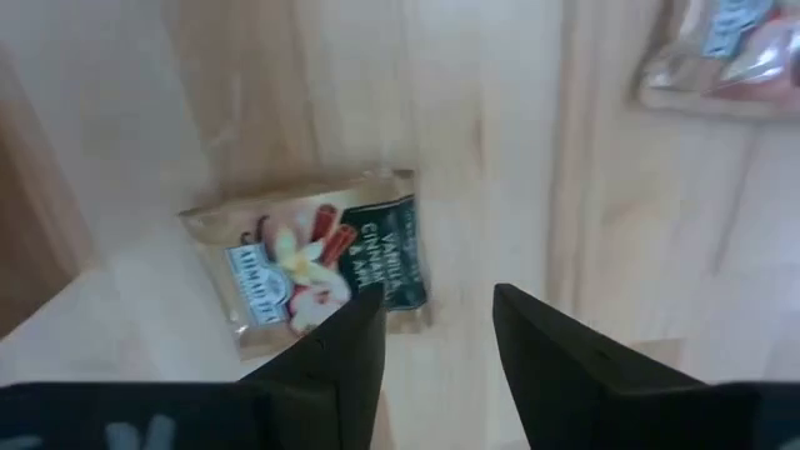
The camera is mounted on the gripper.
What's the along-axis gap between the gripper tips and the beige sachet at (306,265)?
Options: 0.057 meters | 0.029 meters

0.029 meters

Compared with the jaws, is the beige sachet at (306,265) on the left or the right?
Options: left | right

left

